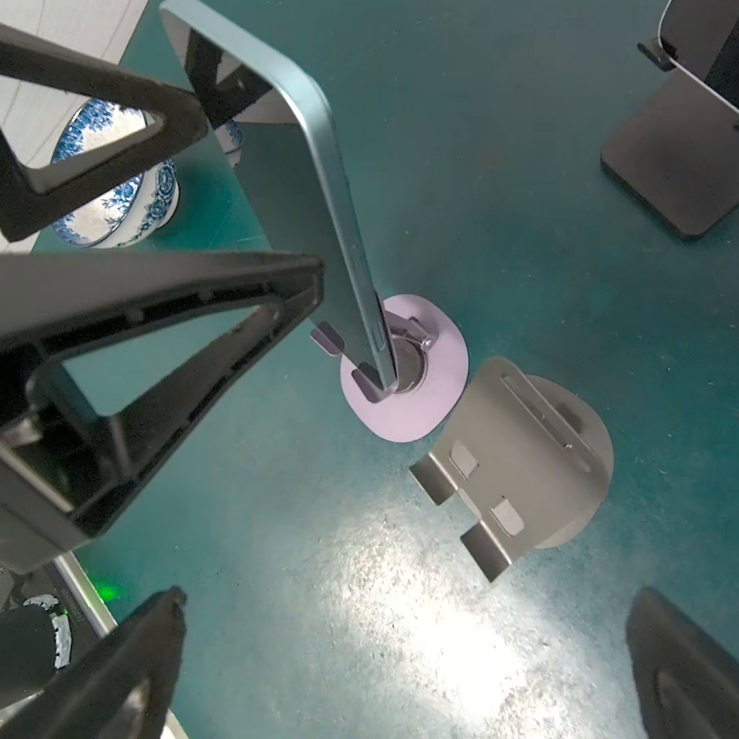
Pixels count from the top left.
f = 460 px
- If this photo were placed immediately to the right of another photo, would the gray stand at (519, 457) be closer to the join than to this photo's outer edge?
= no
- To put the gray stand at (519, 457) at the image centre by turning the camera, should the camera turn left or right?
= right
